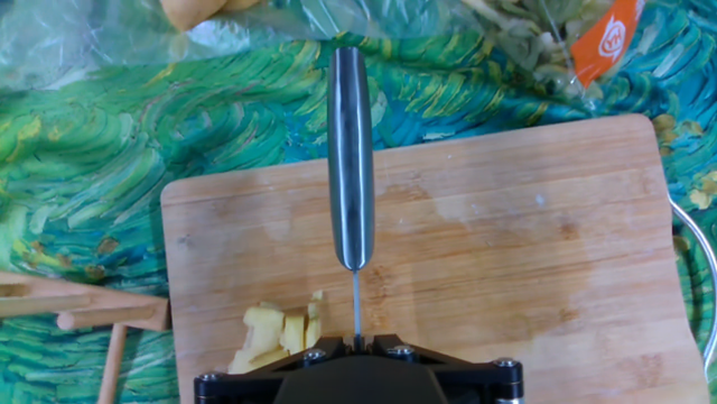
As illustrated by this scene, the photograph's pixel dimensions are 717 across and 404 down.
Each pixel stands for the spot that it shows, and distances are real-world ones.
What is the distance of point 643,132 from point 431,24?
0.158m

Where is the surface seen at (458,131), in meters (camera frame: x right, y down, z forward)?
(0.067, -0.053, 0.348)

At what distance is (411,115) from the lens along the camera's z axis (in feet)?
1.143

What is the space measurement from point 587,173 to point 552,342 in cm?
10.9

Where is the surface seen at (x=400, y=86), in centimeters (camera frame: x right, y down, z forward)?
(2.6, -8.3, 34.5)

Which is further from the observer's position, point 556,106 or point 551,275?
point 556,106

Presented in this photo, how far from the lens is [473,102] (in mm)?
344

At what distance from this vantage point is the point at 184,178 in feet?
1.118

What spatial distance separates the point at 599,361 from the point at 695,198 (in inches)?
4.93

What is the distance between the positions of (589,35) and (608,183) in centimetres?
9.2

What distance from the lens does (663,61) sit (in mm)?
342

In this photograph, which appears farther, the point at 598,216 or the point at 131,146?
the point at 131,146

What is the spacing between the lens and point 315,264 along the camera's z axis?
1.075 ft

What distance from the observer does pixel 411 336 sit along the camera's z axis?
31.8 centimetres

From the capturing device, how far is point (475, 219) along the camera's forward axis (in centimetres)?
32.5

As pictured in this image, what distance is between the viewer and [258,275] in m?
0.329

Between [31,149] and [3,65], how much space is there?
63mm

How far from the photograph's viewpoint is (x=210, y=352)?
1.061ft

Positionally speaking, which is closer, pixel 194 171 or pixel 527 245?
pixel 527 245

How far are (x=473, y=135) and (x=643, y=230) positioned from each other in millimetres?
122

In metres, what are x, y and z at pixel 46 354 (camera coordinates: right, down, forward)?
(-0.211, 0.097, 0.339)
